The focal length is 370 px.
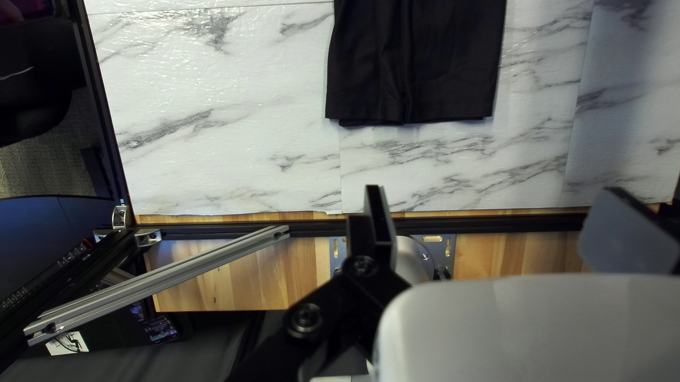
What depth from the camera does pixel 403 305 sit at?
0.076 metres

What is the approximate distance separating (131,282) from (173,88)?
9.82 inches

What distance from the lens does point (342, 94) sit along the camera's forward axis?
18.46 inches

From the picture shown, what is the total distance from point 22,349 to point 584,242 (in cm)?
44.3

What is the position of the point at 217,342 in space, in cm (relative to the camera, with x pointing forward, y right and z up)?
(102.8, -30.7, -41.3)

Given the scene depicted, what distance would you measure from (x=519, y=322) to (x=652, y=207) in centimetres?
62.3

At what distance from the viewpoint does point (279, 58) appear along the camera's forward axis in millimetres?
473

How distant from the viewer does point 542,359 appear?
6.3 cm

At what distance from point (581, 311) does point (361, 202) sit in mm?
464

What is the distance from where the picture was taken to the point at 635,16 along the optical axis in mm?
444

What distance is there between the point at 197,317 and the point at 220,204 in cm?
64.4

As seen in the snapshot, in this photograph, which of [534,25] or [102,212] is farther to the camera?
[102,212]

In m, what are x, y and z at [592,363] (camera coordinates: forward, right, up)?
(0.062, 0.044, -0.028)

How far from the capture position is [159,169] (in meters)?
0.528

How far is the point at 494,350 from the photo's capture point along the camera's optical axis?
65mm

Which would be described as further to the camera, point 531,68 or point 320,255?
point 320,255

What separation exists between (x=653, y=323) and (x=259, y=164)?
1.586 ft

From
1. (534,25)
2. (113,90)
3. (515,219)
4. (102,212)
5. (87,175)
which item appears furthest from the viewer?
(87,175)

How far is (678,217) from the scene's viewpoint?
1.715ft

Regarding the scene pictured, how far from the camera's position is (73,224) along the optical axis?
786 millimetres

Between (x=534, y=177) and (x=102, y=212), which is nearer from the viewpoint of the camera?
(x=534, y=177)

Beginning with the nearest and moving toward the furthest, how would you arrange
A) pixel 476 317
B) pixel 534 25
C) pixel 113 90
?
pixel 476 317
pixel 534 25
pixel 113 90

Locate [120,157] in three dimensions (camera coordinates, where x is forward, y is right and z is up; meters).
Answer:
(0.527, -0.295, 0.051)
